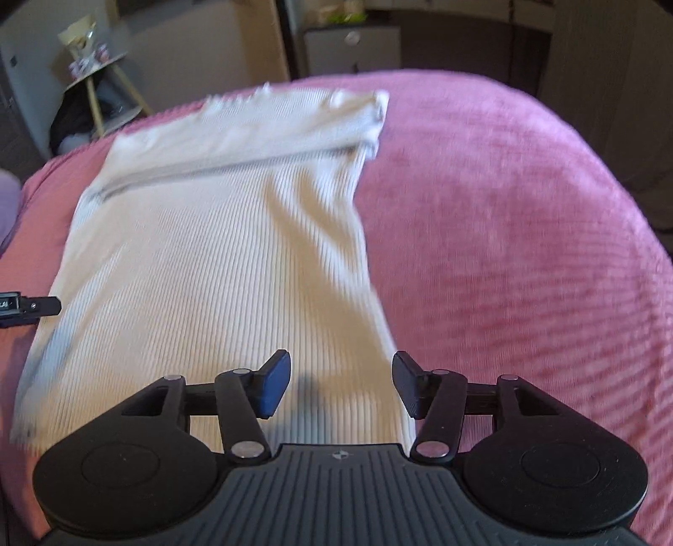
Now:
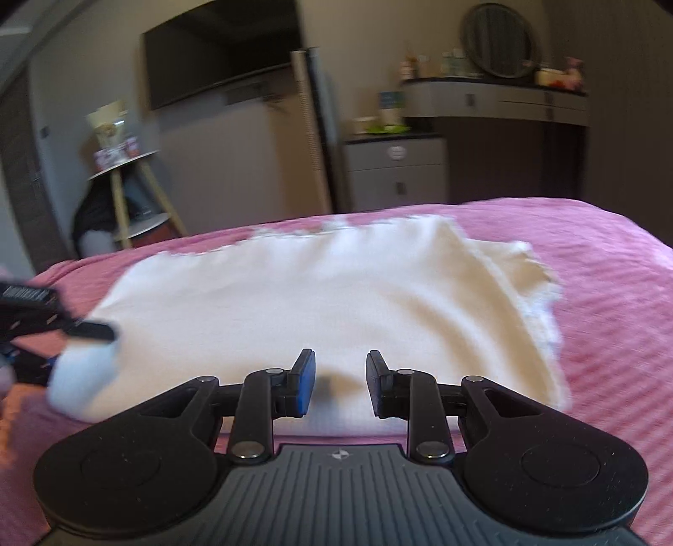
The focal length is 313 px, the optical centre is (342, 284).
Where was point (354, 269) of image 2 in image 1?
[259, 115]
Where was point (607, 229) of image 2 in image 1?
[487, 97]
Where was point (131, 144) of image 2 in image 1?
[103, 51]
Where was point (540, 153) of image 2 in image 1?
[505, 52]
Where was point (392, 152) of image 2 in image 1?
[349, 38]
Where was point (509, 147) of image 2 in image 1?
[472, 42]
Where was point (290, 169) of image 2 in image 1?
[255, 55]
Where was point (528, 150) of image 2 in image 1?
[492, 47]
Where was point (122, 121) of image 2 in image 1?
[92, 32]
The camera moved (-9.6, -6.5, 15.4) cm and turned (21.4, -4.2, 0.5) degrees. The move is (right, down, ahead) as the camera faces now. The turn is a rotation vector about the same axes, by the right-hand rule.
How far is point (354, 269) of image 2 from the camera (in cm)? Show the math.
Same point in image 1: (259, 115)
Lens distortion: too large to triangulate
Depth: about 28.1 cm
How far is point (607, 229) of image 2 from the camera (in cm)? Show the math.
Same point in image 1: (487, 97)
Lens distortion: too large to triangulate
Depth: about 30.3 cm
